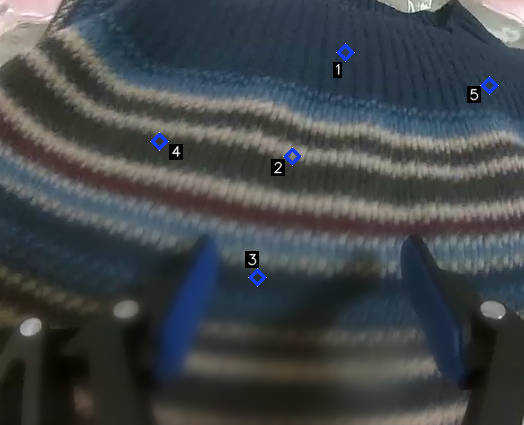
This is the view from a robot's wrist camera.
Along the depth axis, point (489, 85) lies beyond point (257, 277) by 38mm.
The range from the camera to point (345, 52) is 178mm.
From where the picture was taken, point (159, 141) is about 153mm away.
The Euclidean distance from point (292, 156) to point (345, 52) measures 75mm.
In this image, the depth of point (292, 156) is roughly 156mm.
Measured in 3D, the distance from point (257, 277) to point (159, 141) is 74mm.
